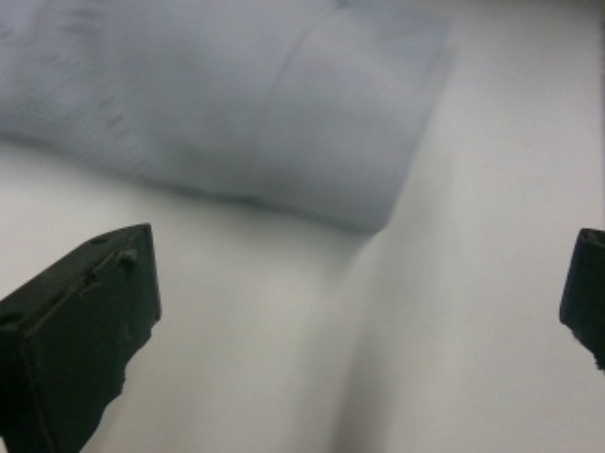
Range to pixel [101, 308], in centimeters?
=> Around 7.2 cm
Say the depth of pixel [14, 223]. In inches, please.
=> Around 7.5 in
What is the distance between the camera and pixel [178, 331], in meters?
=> Around 0.170 m
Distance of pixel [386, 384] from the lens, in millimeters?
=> Around 161 mm
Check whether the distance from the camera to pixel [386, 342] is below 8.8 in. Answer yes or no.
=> Yes
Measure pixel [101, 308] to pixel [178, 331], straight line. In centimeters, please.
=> Around 10.3 cm
